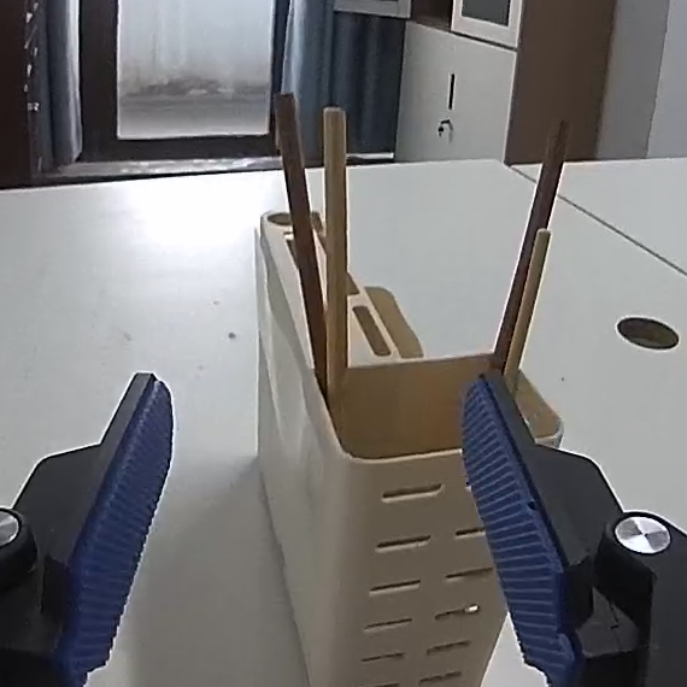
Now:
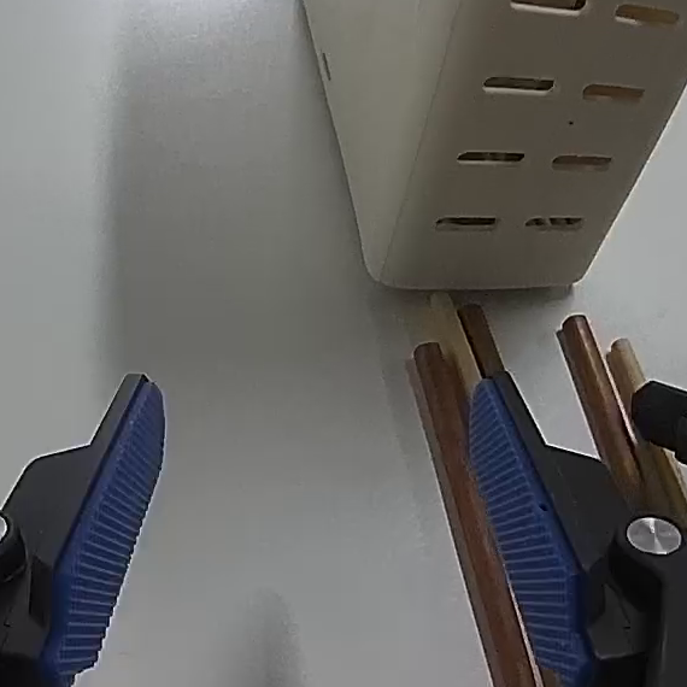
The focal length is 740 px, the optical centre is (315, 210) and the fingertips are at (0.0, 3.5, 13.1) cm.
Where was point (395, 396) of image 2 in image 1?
out of view
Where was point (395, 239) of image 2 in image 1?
out of view
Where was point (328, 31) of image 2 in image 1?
[278, 529]
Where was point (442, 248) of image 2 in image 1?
out of view
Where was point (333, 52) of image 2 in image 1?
[283, 546]
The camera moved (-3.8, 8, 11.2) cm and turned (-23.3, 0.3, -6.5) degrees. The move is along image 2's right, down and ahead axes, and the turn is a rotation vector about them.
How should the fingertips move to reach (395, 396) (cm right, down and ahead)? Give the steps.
Match in image 1: out of view, so can't triangulate
Depth ≈ 20.7 cm
Right of the camera ≈ 2.3 cm
Down from the camera ≈ 5.4 cm
Offset = (right, down, depth) - fingertips = (2.3, 5.4, 20.7) - (0.0, 3.5, 13.1) = (2.3, 1.9, 7.6) cm
If I closed now, would that point be between the fingertips? no
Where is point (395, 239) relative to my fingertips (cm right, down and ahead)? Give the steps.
Match in image 1: out of view, so can't triangulate
Depth ≈ 22.3 cm
Right of the camera = (x - centre x) * depth / focal length = (395 - 315) * 22.3 / 740 = 2.4 cm
Down from the camera = (y - centre y) * depth / focal length = (239 - 210) * 22.3 / 740 = 0.9 cm
Offset = (right, down, depth) - fingertips = (2.4, 0.9, 22.3) - (0.0, 3.5, 13.1) = (2.4, -2.6, 9.2) cm
If I closed now, would that point be between the fingertips? no
